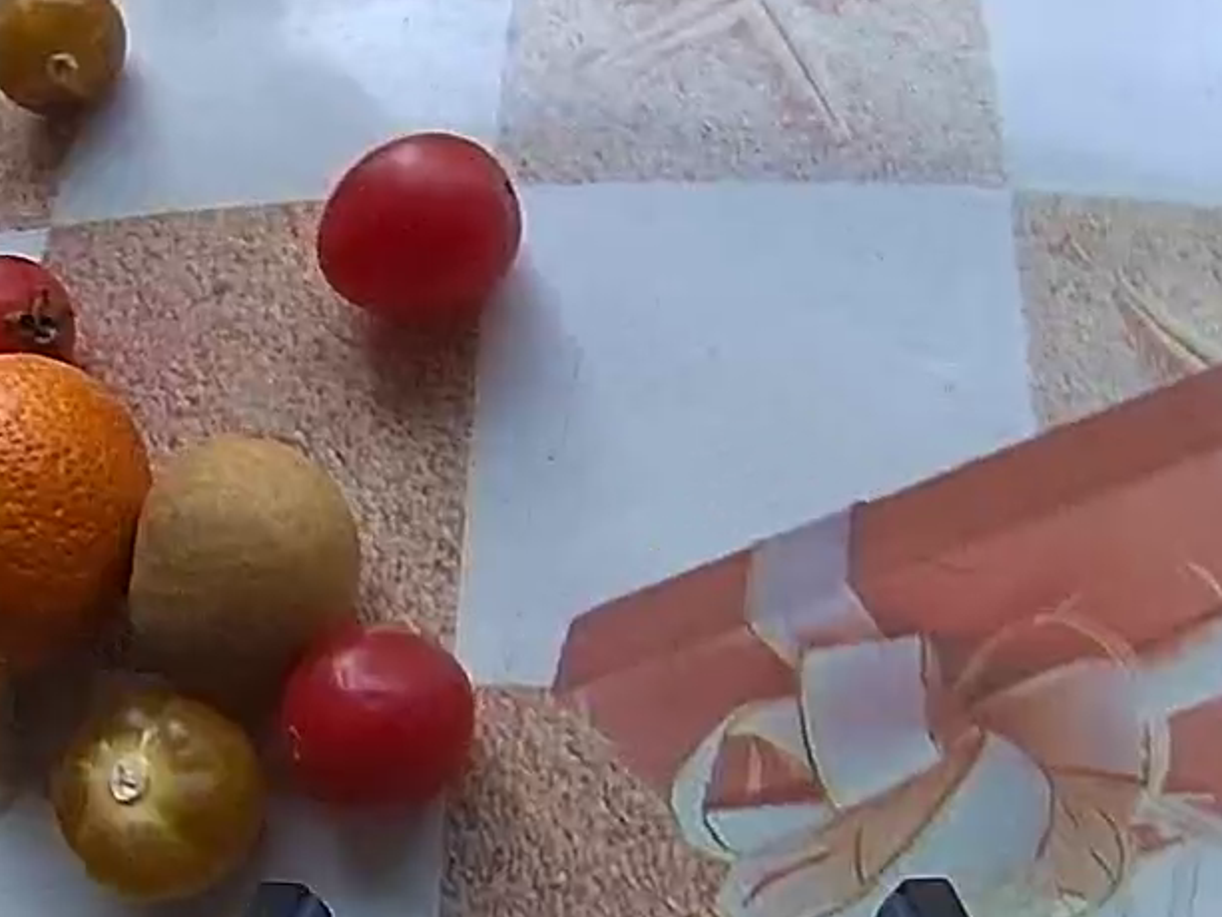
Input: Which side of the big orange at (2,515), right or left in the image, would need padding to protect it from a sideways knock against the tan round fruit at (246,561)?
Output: right
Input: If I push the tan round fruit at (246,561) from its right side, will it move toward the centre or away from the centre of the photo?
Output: away from the centre
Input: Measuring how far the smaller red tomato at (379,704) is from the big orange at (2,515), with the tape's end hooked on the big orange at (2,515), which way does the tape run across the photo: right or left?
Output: right
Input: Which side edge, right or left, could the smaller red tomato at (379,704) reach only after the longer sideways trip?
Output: right
